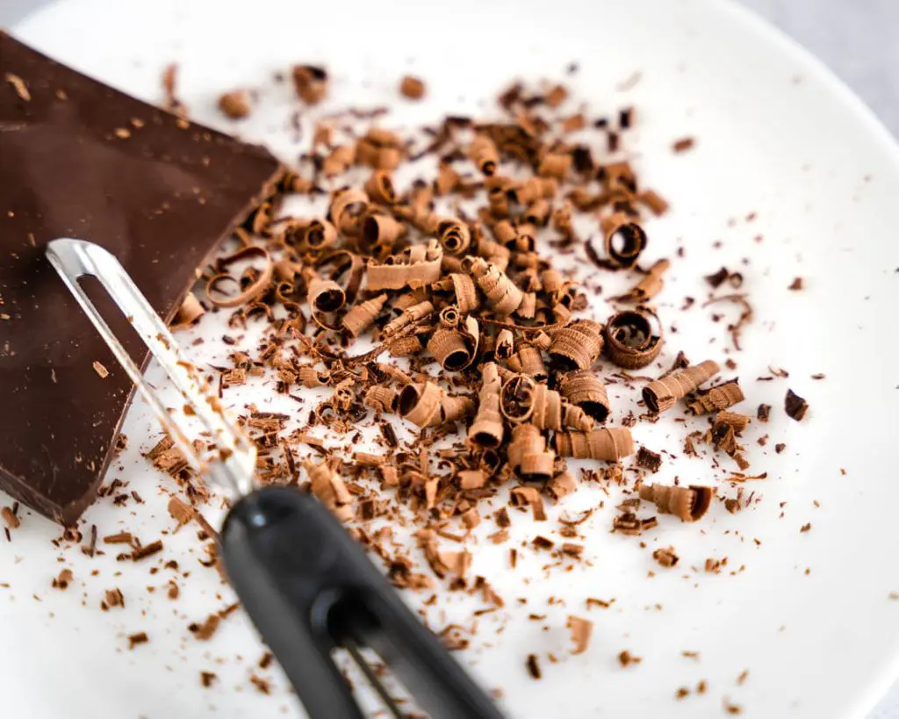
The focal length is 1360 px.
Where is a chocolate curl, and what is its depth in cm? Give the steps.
Location: (539, 406)
Opposite edges: (499, 390), (593, 425)
Span in the image = sqrt((593 - 499)^2 + (425 - 390)^2) = 100 px
True span ≈ 2.2 cm
Depth = focal length * true span / span in the image = 1360 * 2.2 / 100 = 29.9 cm
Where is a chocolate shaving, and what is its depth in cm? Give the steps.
Location: (679, 499)
Opposite edges: (640, 493), (710, 504)
Span in the image = sqrt((710 - 640)^2 + (504 - 493)^2) = 71 px
True span ≈ 1.6 cm
Depth = focal length * true span / span in the image = 1360 * 1.6 / 71 = 30.6 cm
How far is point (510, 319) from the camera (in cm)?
32.3
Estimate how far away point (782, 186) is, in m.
0.350
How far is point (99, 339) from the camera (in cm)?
31.5
